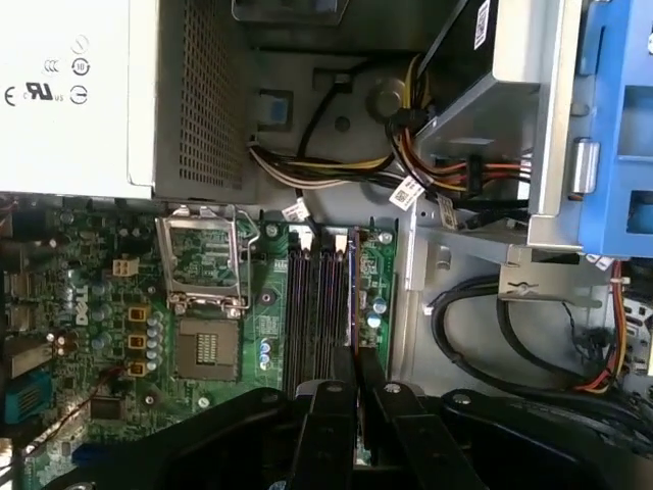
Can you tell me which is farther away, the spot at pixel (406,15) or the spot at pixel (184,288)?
spot at pixel (184,288)
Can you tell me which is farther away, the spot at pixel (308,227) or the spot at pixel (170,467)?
spot at pixel (308,227)
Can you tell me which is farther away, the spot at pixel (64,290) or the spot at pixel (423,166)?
spot at pixel (64,290)
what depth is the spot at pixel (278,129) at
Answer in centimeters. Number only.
26.0
